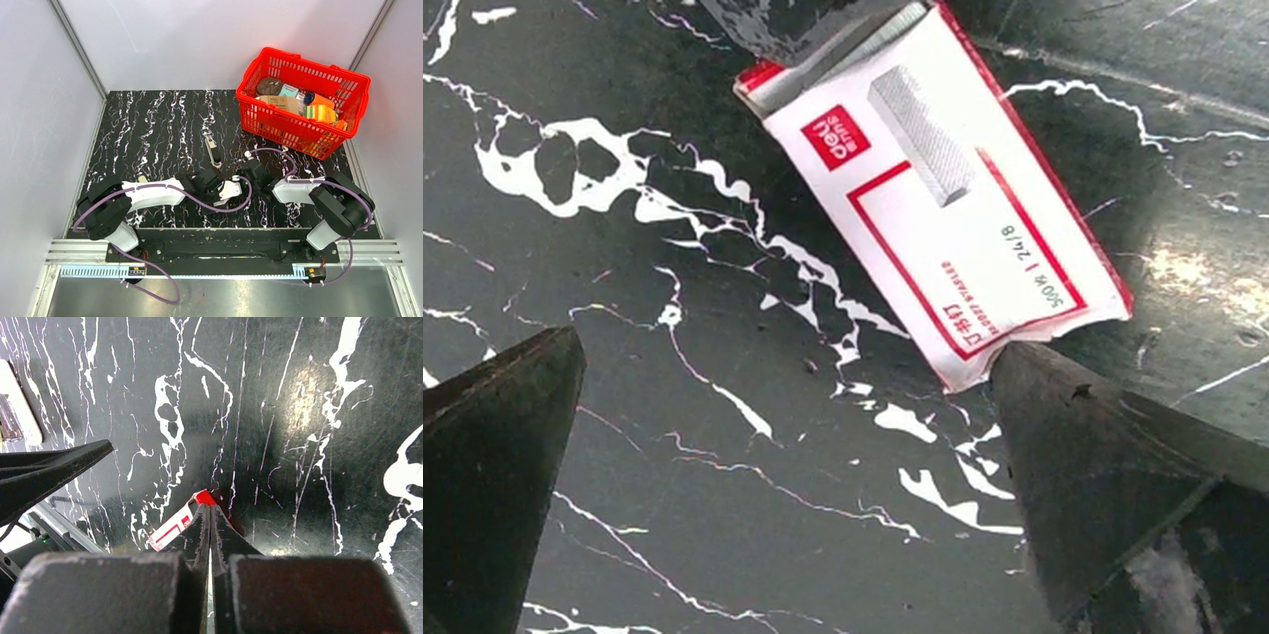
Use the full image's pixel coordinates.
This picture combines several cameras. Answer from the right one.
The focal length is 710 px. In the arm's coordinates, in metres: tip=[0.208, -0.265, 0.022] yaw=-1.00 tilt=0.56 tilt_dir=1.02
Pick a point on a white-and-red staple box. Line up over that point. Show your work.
White-and-red staple box: pixel (934, 201)
Spot straight below the gripper: (798, 315)
Error right in the image ≈ 0.028 m
Error up in the image ≈ 0.033 m
Image right, in the arm's axes = (cos(yaw), sin(yaw)) = (cos(-1.00), sin(-1.00)) = (0.540, -0.841)
Image up, in the arm's axes = (-sin(yaw), cos(yaw)) = (0.841, 0.540)
Move = error right * image right + error up * image up = 0.028 * (0.540, -0.841) + 0.033 * (0.841, 0.540) = (0.043, -0.006) m
New position = tip + move = (0.208, -0.265) + (0.043, -0.006) = (0.251, -0.271) m
Distance to move = sqrt(0.043^2 + (-0.006)^2) = 0.043 m
Lined up already (within 0.02 m)? 0.043 >= 0.02, so no
